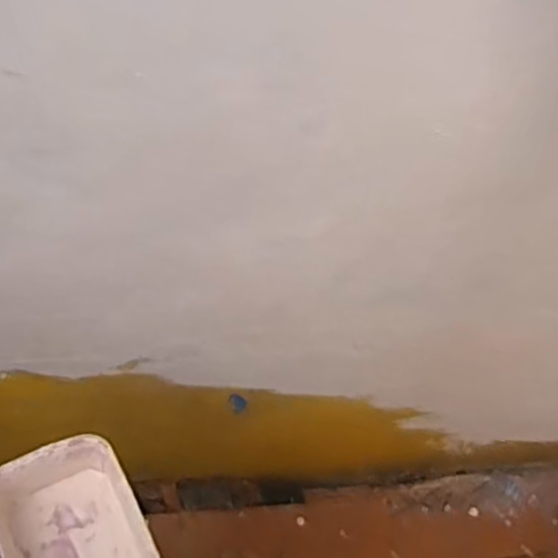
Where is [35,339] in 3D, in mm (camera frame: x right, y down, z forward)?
(-272, 68, 766)

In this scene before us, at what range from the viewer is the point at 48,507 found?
0.61 m

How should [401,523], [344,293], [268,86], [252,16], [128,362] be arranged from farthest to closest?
[401,523]
[128,362]
[344,293]
[268,86]
[252,16]

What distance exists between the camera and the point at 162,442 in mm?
1364

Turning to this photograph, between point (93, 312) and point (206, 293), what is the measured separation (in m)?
0.12

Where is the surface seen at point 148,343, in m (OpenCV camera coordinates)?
(-0.152, 0.076, 0.800)

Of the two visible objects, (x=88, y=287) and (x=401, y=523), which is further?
(x=401, y=523)

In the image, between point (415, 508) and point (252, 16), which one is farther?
point (415, 508)

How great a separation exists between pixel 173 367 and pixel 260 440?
60.2 cm

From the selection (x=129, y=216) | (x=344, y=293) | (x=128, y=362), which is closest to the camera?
(x=129, y=216)

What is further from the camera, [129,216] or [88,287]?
[88,287]

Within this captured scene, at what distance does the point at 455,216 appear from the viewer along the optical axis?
0.62m

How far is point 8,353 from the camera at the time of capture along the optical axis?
2.597 feet

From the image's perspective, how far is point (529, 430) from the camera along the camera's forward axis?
4.295 feet

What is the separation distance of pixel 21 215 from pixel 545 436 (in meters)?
1.13

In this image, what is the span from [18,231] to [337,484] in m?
1.08

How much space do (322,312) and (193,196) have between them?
11.05 inches

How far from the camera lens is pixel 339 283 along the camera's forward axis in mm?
715

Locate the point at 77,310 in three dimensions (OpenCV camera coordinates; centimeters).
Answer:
(-20.7, 3.2, 70.5)

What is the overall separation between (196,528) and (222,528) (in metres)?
0.05

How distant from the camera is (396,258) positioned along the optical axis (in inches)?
27.29

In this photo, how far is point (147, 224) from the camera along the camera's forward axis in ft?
1.87

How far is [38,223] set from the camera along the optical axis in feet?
1.84
